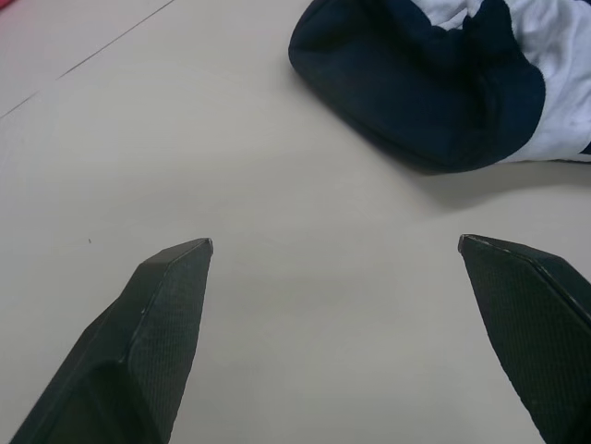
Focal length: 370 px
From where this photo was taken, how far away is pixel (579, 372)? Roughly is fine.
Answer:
~60 millimeters
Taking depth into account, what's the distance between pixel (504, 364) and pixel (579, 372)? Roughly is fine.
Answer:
~22 millimeters
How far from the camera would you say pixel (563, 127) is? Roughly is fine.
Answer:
~189 millimeters
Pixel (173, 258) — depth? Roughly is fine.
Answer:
~77 millimeters
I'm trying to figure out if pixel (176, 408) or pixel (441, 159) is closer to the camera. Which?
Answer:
pixel (176, 408)
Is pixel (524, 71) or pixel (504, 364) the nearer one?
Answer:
pixel (504, 364)
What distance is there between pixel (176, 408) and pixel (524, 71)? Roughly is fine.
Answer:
~225 millimeters
